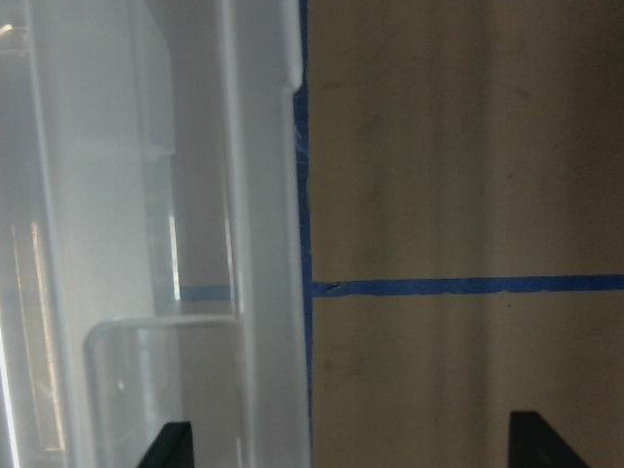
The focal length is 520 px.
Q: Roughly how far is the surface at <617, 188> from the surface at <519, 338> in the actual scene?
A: 10.7 cm
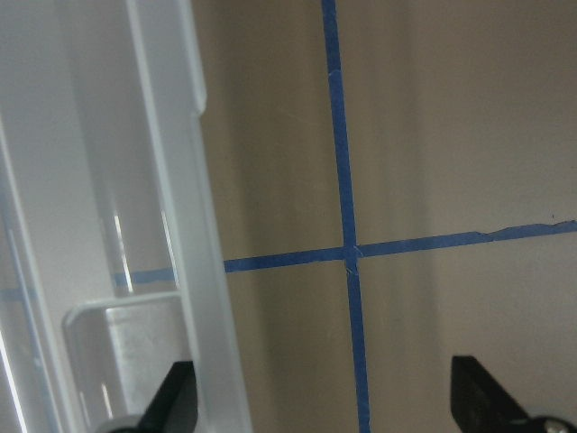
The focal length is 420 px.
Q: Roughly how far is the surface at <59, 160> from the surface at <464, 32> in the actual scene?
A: 30.6 cm
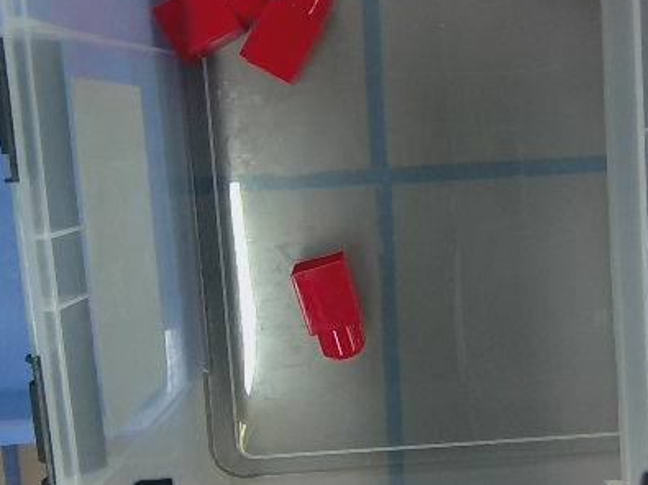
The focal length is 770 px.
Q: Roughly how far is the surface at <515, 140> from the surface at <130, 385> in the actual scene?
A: 24.6 cm
